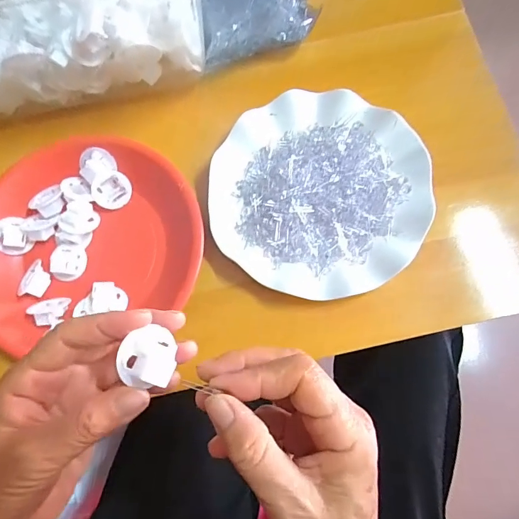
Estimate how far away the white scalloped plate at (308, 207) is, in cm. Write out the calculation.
Edges: (207, 196), (434, 196)
Physical size: about 19.6 cm
Apparent size = 434 - 207 = 227 px
Focal length: about 400 px
Distance from the camera = focal length * physical size / apparent size = 400 * 19.6 / 227 = 34.5 cm
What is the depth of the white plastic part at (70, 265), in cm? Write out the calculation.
Edges: (49, 263), (87, 263)
Physical size: about 3.2 cm
Apparent size = 87 - 49 = 38 px
Distance from the camera = focal length * physical size / apparent size = 400 * 3.2 / 38 = 33.7 cm
